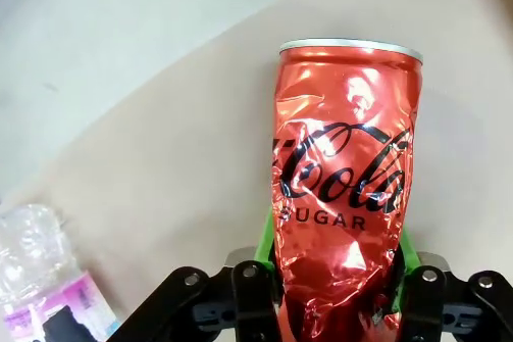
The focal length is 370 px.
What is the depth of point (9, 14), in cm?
104.5
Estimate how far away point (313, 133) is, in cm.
11.1
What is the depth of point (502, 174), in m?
0.155
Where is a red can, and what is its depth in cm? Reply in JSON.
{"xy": [346, 93], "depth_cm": 10.9}
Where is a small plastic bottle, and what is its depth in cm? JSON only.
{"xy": [58, 315], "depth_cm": 12.5}
